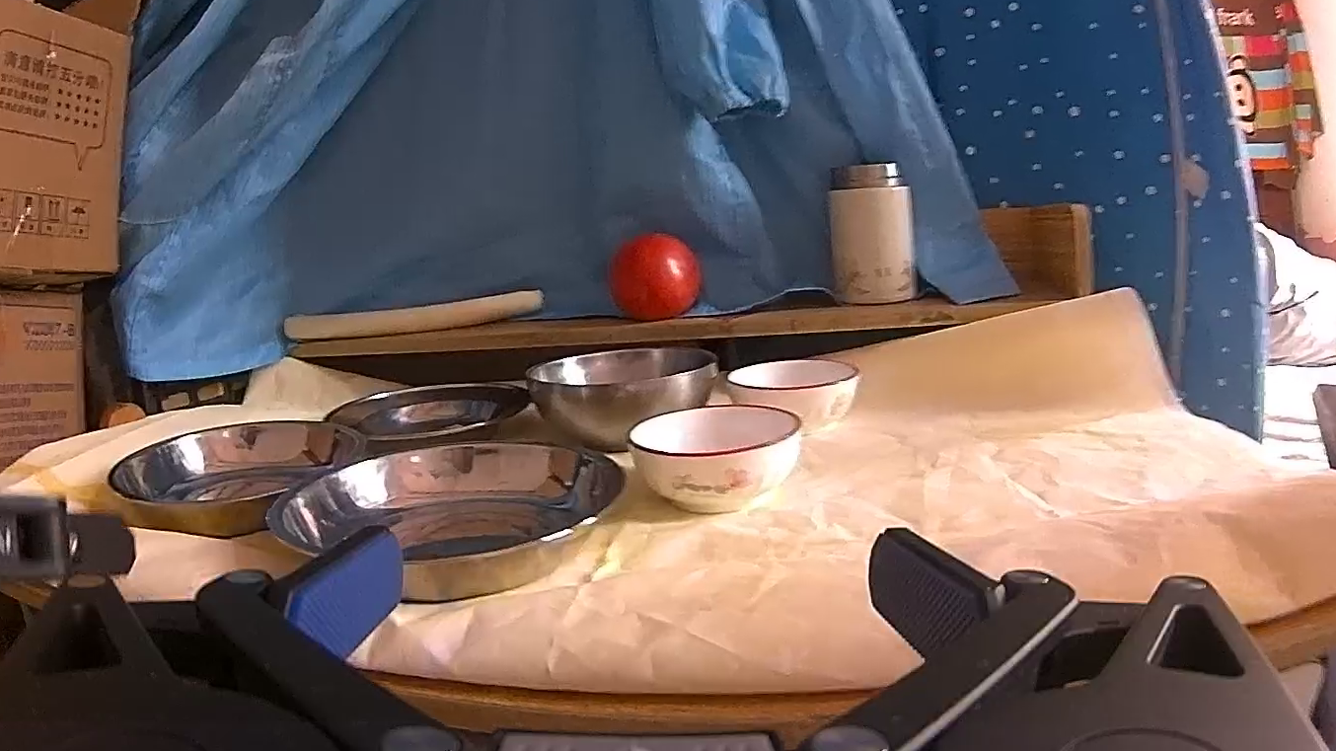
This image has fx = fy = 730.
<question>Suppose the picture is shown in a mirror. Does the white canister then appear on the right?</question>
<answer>no</answer>
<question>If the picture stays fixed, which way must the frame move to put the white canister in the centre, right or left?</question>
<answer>right</answer>
